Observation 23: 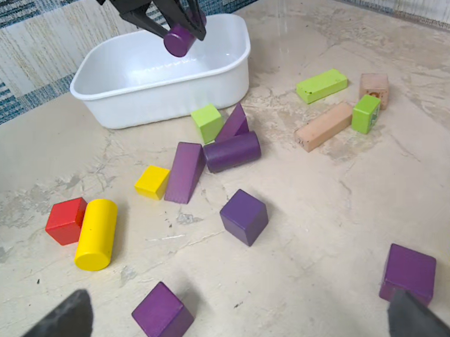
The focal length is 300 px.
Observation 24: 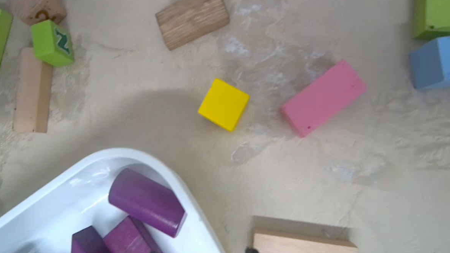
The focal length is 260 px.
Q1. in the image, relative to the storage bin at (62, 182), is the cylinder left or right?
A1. Right.

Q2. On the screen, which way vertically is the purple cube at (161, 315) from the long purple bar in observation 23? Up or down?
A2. Down.

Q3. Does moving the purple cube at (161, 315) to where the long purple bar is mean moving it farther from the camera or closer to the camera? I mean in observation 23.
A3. Farther.

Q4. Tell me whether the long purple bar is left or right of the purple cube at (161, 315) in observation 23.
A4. Right.

